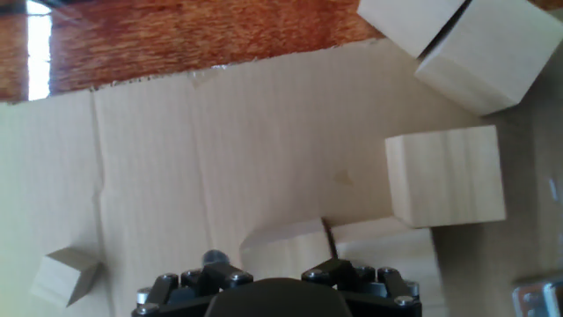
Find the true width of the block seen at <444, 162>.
approximately 7.4 centimeters

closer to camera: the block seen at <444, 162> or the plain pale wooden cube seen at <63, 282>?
the block

